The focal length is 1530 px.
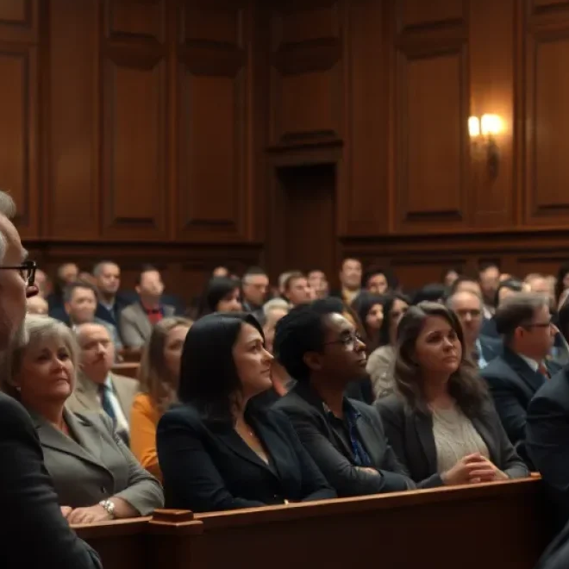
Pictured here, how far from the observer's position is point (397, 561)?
427 cm

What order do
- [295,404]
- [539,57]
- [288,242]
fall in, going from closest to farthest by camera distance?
[295,404] < [539,57] < [288,242]

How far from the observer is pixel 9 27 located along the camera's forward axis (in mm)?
15100

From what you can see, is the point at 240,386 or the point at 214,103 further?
the point at 214,103

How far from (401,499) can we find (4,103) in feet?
37.7

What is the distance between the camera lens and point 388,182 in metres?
15.6

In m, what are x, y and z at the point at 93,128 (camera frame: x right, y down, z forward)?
(-1.93, -1.58, 15.62)

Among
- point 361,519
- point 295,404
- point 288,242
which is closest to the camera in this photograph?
point 361,519

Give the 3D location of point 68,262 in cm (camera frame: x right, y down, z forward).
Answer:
(-214, -22, 1529)

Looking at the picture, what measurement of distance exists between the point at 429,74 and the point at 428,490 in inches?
440

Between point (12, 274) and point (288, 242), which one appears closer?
point (12, 274)

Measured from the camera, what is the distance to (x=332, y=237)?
644 inches

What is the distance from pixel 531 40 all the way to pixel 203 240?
163 inches

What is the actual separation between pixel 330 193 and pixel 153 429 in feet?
34.9

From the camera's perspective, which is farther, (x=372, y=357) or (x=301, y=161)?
(x=301, y=161)

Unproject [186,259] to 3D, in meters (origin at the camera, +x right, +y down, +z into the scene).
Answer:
(-1.03, -0.26, 16.12)

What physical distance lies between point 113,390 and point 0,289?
451 cm

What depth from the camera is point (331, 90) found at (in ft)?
53.0

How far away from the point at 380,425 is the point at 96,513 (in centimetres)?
141

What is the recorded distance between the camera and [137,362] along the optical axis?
33.8 ft

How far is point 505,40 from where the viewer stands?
14429 millimetres

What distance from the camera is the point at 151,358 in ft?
20.2

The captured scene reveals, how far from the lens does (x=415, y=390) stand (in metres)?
5.70
